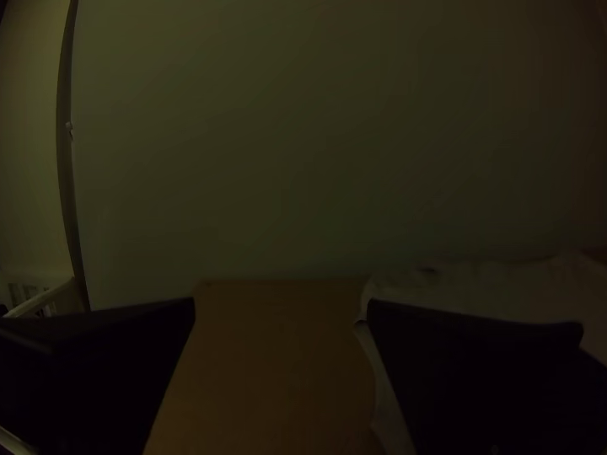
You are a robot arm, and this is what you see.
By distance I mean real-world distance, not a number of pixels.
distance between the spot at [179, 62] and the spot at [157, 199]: 309 millimetres
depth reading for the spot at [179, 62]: 515 millimetres
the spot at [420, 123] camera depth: 540 millimetres
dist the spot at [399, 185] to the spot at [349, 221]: 126 millimetres
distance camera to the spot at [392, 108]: 535 millimetres
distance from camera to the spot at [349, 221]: 585 millimetres
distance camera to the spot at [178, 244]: 599 millimetres
